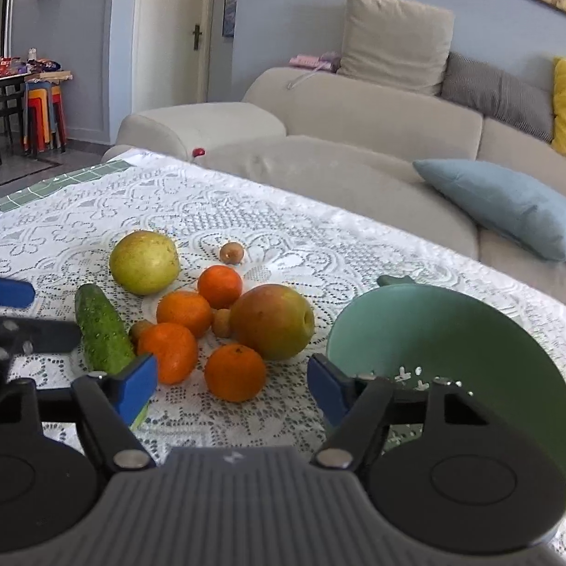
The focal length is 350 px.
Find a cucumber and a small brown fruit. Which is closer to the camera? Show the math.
Cucumber: pixel (107, 346), depth ≈ 23.6 cm
Small brown fruit: pixel (220, 327), depth ≈ 29.6 cm
Compare the depths: 23.6 < 29.6
Closer to the camera: cucumber
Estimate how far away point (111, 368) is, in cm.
22.2
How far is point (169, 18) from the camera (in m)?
2.198
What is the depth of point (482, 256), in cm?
55.5
